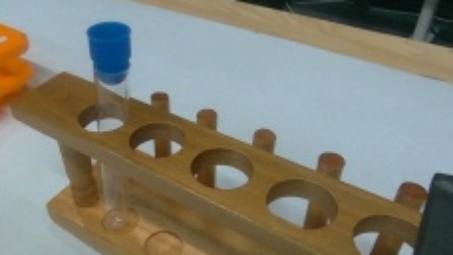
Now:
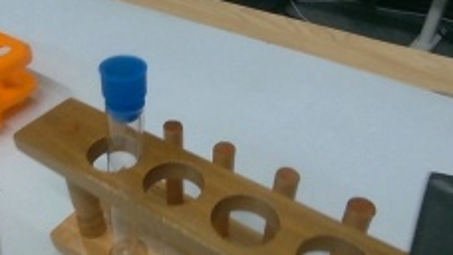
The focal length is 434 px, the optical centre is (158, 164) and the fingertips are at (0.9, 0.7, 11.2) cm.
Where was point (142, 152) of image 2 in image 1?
[128, 115]
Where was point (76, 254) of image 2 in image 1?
[71, 222]
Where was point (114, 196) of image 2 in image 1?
[103, 153]
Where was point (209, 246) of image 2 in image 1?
[188, 189]
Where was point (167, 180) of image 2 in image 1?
[155, 143]
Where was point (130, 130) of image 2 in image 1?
[117, 97]
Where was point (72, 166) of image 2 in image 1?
[64, 129]
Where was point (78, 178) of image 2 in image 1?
[70, 139]
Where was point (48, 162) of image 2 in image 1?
[42, 127]
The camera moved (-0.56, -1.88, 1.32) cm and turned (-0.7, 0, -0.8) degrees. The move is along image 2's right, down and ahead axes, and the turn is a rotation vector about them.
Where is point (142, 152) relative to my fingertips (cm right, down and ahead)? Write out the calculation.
Match in image 1: (128, 115)
Lens distortion: small
Without the rotation = (128, 115) rotated by (0.7, 0, 0.8) degrees = (129, 109)
Disparity in y = 109 - 152 = -43 px
Pixels from centre = 109 - 164 = -55 px
Depth = (focal length · move down - pixels from centre · move ahead) / disparity = (434 · (-1.88) - (-55) · 1.32) / (-43) = (-815.92 - (-72.6)) / (-43) = -743.32 / (-43) = 17.3 cm
Right of the camera = (x - centre x) · depth / focal length = (142 - 158) · 17.3 / 434 = -0.6 cm
Down from the camera = (y - centre y) · depth / focal length = (152 - 164) · 17.3 / 434 = -0.5 cm
Offset = (right, down, depth) - fingertips = (-0.6, -0.5, 17.3) - (0.9, 0.7, 11.2) = (-1.5, -1.2, 6.1) cm
Would closing now pinch that exact spot? no
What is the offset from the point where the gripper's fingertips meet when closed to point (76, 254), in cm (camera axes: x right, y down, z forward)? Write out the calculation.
Match in image 1: (71, 222)
Lens distortion: small
Without the rotation = (71, 222) rotated by (0.7, 0, 0.8) degrees = (70, 215)
Disparity in y = 215 - 254 = -39 px
Pixels from centre = 215 - 164 = 51 px
Depth = (focal length · move down - pixels from centre · move ahead) / disparity = (434 · (-1.88) - 51 · 1.32) / (-39) = (-815.92 - 67.32) / (-39) = -883.24 / (-39) = 22.6 cm
Right of the camera = (x - centre x) · depth / focal length = (76 - 158) · 22.6 / 434 = -4.3 cm
Down from the camera = (y - centre y) · depth / focal length = (254 - 164) · 22.6 / 434 = 4.7 cm
Offset = (right, down, depth) - fingertips = (-4.3, 4.7, 22.6) - (0.9, 0.7, 11.2) = (-5.2, 4.0, 11.4) cm
Would closing now pinch that exact spot? no
